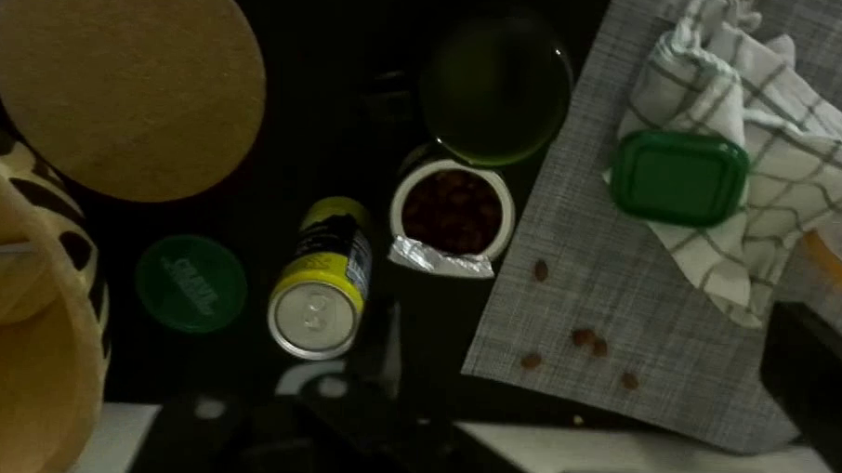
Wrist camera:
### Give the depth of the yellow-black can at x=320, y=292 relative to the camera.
approximately 39.4 cm

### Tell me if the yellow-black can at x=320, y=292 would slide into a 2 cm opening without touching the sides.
no

